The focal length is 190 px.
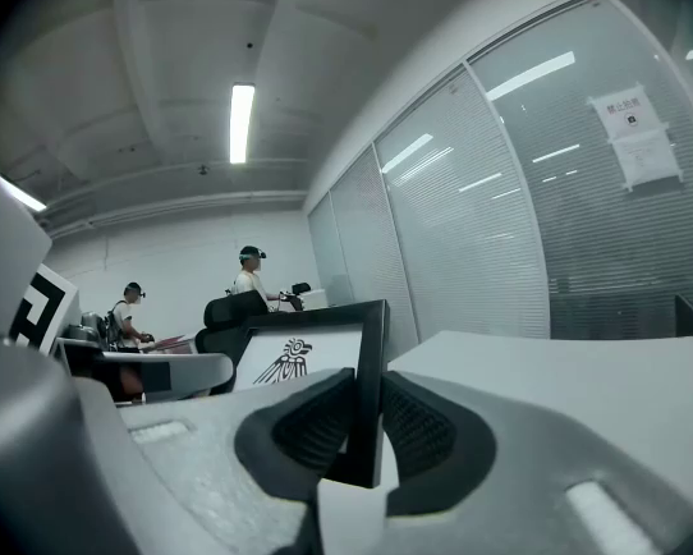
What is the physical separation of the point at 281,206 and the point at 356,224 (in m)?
2.163

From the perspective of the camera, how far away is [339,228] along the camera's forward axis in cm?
279.9

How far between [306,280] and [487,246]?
3224mm

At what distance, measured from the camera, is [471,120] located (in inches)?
37.59

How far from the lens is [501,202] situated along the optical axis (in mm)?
951

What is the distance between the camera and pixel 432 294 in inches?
62.09

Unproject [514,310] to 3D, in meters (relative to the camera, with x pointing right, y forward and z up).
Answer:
(1.090, 0.993, -0.220)

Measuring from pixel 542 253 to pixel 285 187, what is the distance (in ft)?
14.273

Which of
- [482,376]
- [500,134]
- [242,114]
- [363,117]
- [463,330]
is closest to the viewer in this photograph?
[482,376]

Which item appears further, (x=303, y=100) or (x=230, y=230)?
(x=230, y=230)

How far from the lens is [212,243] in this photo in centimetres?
319.3

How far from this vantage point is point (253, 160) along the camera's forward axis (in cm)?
251.7

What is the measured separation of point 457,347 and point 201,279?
12.604 ft

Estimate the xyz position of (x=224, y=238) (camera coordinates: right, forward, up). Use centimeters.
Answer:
(-227.0, 328.5, 70.9)

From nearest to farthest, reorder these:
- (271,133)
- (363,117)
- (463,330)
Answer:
(463,330)
(363,117)
(271,133)

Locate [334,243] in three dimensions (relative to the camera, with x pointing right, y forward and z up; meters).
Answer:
(-0.195, 3.031, 0.535)

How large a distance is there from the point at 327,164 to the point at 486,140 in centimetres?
236.0

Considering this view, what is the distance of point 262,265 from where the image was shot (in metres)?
3.513

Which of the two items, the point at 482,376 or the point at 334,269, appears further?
the point at 334,269

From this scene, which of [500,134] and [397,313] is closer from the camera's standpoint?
[500,134]

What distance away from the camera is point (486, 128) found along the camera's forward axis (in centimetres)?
88.6

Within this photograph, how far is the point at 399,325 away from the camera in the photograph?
2031 millimetres

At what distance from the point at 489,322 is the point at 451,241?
67.0 cm
